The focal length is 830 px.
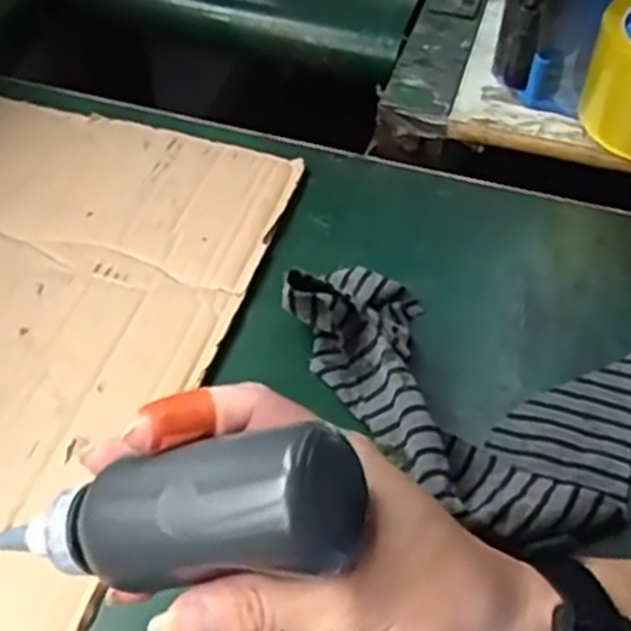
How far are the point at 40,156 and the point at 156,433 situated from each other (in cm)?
34.8

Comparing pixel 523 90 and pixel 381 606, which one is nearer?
pixel 381 606

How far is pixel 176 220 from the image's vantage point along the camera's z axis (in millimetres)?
519

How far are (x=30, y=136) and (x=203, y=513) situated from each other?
0.399 metres

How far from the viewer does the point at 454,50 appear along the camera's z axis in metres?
0.624

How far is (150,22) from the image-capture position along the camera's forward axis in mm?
719

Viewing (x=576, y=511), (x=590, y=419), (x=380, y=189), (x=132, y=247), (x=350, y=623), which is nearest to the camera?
(x=350, y=623)

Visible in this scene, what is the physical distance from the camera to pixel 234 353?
0.467 metres

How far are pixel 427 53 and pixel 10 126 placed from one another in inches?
12.10

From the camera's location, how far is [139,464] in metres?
0.277

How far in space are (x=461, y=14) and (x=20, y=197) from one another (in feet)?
1.216

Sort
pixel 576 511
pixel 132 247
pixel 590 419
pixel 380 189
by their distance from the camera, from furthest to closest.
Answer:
pixel 380 189
pixel 132 247
pixel 590 419
pixel 576 511

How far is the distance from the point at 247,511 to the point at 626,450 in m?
0.258

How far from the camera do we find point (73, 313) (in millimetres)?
474

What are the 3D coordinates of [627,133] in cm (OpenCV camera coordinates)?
(20.8, -12.1, 53.5)

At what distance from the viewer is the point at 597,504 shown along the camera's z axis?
0.396 meters

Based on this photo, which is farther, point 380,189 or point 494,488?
point 380,189

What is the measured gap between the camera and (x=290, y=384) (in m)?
0.459

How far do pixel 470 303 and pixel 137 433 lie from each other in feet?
0.898

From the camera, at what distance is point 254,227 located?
1.713 ft

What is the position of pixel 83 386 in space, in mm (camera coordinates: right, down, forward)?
(-120, 36, 445)

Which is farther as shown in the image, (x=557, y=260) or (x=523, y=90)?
(x=523, y=90)

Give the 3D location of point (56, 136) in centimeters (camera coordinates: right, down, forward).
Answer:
(-17.5, -12.3, 56.9)
